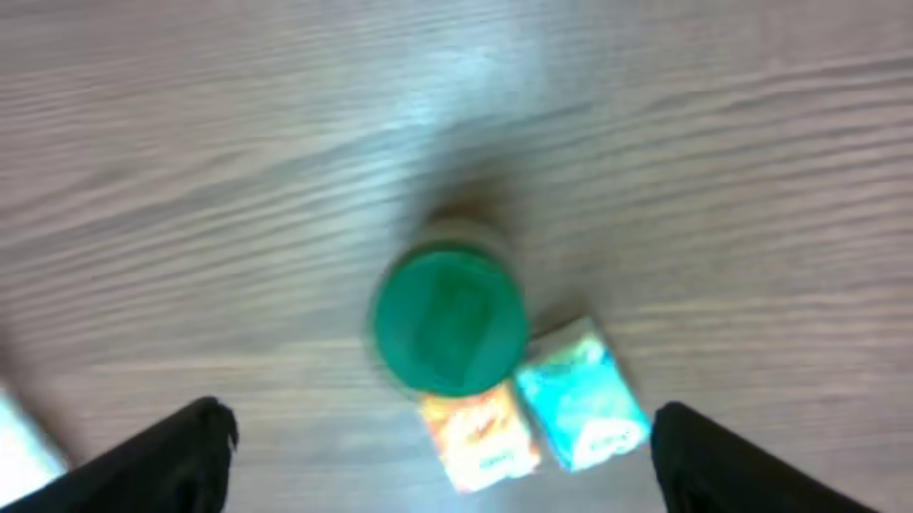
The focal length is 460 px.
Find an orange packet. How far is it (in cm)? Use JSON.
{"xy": [477, 425], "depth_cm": 25.4}
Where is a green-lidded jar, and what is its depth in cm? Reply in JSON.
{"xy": [448, 327], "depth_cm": 18.3}
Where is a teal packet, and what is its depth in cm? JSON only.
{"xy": [572, 385], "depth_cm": 24.5}
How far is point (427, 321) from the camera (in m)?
0.18
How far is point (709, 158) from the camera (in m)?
0.24
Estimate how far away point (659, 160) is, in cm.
24.4
